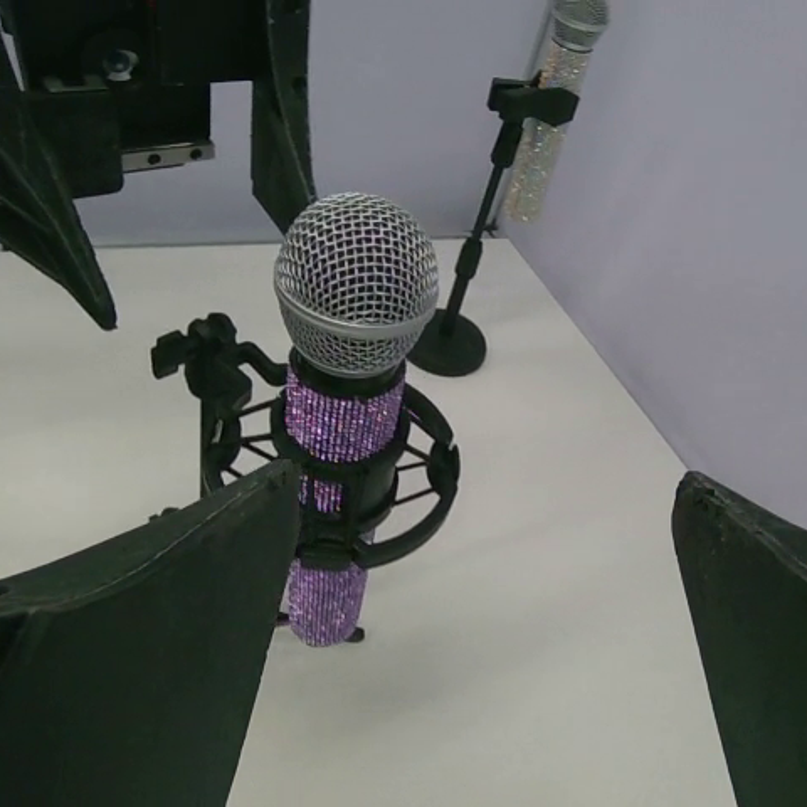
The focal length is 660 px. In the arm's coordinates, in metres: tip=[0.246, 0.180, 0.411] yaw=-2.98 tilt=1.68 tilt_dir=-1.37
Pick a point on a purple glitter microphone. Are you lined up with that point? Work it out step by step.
Purple glitter microphone: pixel (355, 264)
Where the gripper would land, going straight down: below the image
Gap right in the image: about -0.041 m
Gap up in the image: about 0.066 m
Image right, in the arm's axes = (cos(yaw), sin(yaw)) = (cos(-2.98), sin(-2.98)) = (-0.987, -0.161)
Image up, in the arm's axes = (-sin(yaw), cos(yaw)) = (0.161, -0.987)
Move = gap right * image right + gap up * image up = -0.041 * (-0.987, -0.161) + 0.066 * (0.161, -0.987) = (0.051, -0.059) m
Target = tip + move = (0.246, 0.180) + (0.051, -0.059) = (0.297, 0.121) m
Distance to move = sqrt(0.051^2 + (-0.059)^2) = 0.078 m
Lined up (within 0.02 m)? 0.078 >= 0.02, so no
